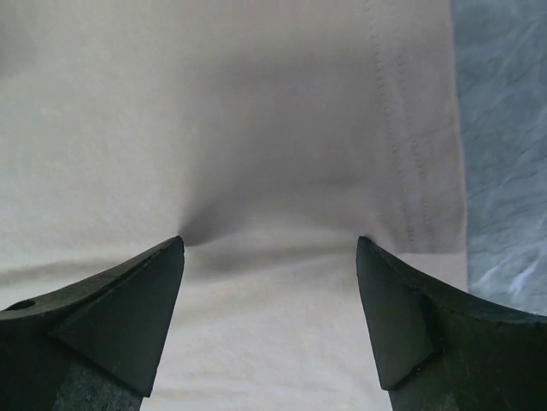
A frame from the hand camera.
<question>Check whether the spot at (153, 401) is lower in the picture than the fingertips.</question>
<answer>yes</answer>
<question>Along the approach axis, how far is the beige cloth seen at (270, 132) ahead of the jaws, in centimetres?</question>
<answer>approximately 1.7 centimetres</answer>
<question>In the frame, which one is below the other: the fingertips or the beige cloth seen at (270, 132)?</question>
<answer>the fingertips</answer>
